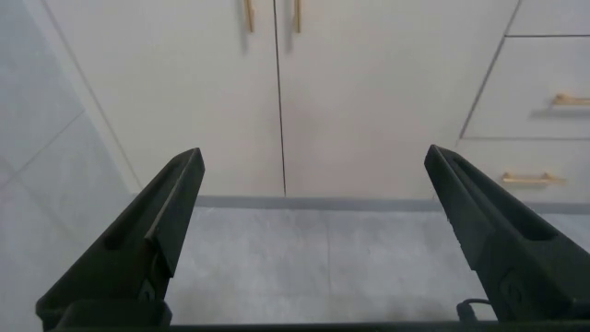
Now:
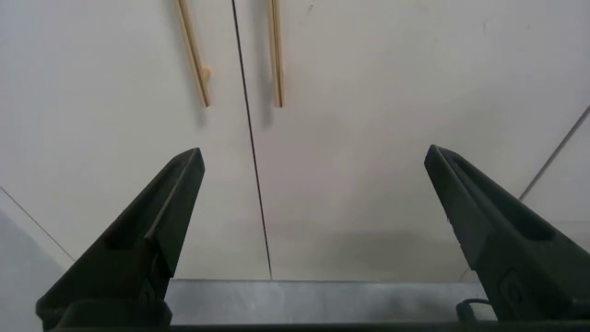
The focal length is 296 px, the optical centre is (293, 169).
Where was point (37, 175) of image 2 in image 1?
[135, 88]
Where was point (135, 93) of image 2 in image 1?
[211, 25]
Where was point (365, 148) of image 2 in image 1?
[350, 68]
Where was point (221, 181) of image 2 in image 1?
[255, 95]
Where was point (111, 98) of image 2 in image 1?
[195, 28]
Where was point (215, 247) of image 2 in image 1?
[245, 159]
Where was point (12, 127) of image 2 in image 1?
[130, 50]
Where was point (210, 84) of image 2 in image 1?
[256, 20]
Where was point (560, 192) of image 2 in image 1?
[490, 112]
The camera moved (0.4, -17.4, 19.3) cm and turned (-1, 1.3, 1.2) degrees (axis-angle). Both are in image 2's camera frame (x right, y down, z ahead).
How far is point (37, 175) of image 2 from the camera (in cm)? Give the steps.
In image 1: (135, 88)
Lens distortion: small
Corrected for the turn = (135, 88) rotated by (1, -1.3, -1.2) degrees = (124, 85)
Parallax in y = 85 − 175 = -90 px
Pixels from centre = 85 − 169 = -84 px
Depth = (focal length × move down − pixels from centre × move ahead) ÷ parallax = (296 × (-17.4) − (-84) × 19.3) ÷ (-90) = (-5150.4 − (-1621.2)) ÷ (-90) = -3529.2 ÷ (-90) = 39.2 cm
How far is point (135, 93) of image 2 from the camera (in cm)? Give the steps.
In image 1: (211, 25)
Lens distortion: small
Corrected for the turn = (211, 25) rotated by (1, -1.3, -1.2) degrees = (200, 19)
Parallax in y = 19 − 93 = -74 px
Pixels from centre = 19 − 169 = -150 px
Depth = (focal length × move down − pixels from centre × move ahead) ÷ parallax = (296 × (-17.4) − (-150) × 19.3) ÷ (-74) = (-5150.4 − (-2895)) ÷ (-74) = -2255.4 ÷ (-74) = 30.5 cm
